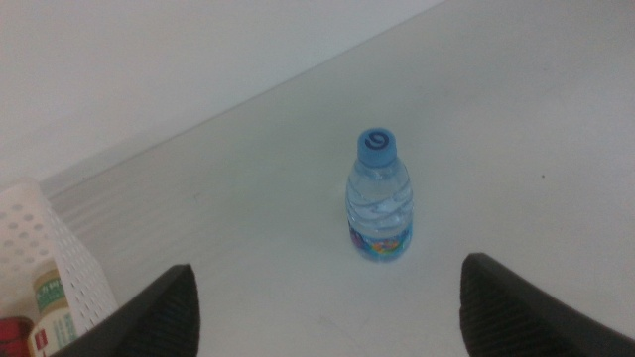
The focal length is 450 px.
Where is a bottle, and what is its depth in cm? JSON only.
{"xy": [380, 206], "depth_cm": 38.8}
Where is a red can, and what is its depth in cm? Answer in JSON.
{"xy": [16, 326], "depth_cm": 42.3}
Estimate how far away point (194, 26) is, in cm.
55.5
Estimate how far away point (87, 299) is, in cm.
37.4
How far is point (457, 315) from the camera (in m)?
0.42
